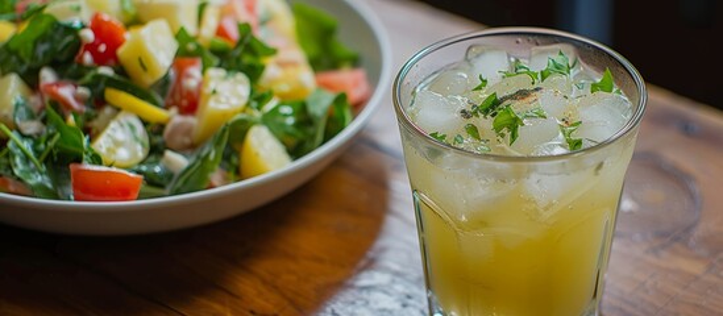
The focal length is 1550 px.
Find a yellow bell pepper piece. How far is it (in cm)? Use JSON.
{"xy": [137, 105], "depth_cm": 64.9}
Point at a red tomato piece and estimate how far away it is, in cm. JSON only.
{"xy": [103, 183], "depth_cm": 61.4}
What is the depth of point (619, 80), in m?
0.550
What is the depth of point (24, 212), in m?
0.606
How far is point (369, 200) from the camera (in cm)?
65.4
